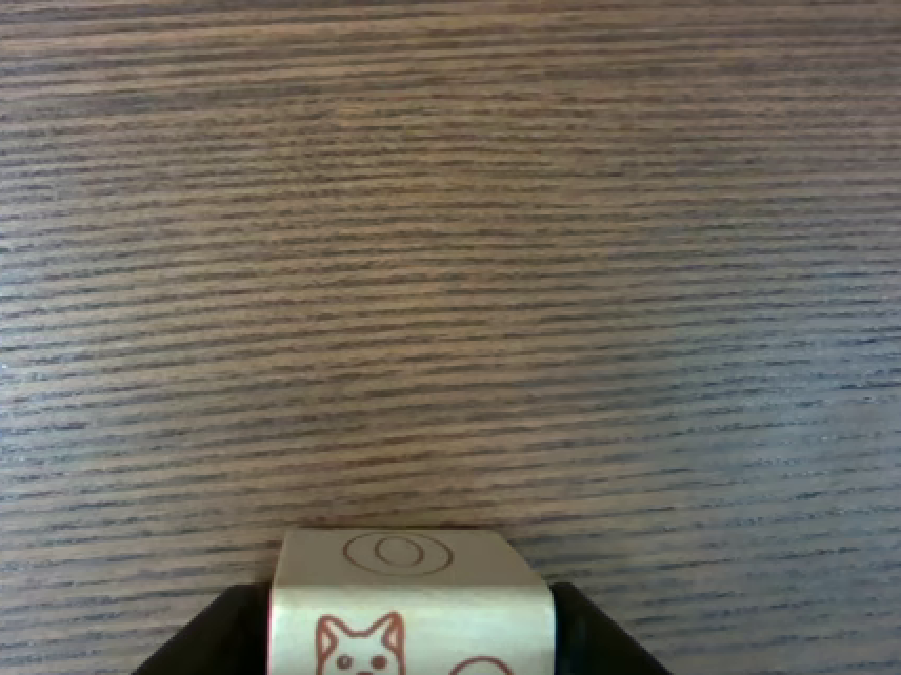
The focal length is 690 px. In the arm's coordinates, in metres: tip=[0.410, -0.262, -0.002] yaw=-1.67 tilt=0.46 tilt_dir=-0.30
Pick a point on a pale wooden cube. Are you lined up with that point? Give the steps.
Pale wooden cube: pixel (413, 617)
Where the gripper would land: (404, 621)
Offset right in the image ~ -0.002 m
Offset up in the image ~ 0.008 m
Image right, in the arm's axes = (cos(yaw), sin(yaw)) = (cos(-1.67), sin(-1.67)) = (-0.099, -0.995)
Image up, in the arm's axes = (-sin(yaw), cos(yaw)) = (0.995, -0.099)
Move = offset right * image right + offset up * image up = -0.002 * (-0.099, -0.995) + 0.008 * (0.995, -0.099) = (0.008, 0.001) m
New position = tip + move = (0.410, -0.262) + (0.008, 0.001) = (0.418, -0.261) m
Distance to move = sqrt(0.008**2 + 0.001**2) = 0.008 m
Lined up (within 0.02 m)? 0.008 < 0.02, so yes
